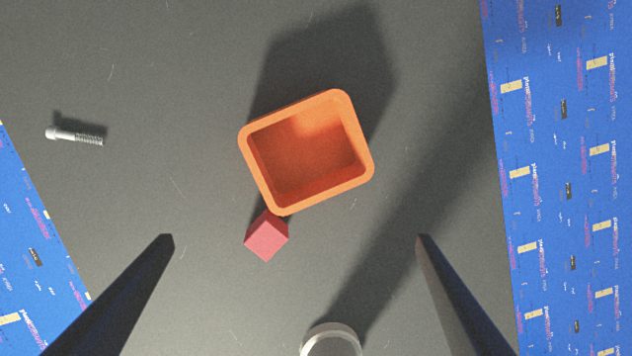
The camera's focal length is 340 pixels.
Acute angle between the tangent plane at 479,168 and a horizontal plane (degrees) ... 0
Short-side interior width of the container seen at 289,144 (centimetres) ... 9
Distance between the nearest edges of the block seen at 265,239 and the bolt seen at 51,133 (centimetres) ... 20
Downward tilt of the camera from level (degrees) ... 75
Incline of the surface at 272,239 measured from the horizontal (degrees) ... 0
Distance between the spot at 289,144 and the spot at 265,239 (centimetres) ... 12
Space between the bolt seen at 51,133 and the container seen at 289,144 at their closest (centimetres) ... 16
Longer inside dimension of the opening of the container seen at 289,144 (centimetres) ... 11
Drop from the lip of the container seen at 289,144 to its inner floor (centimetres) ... 6
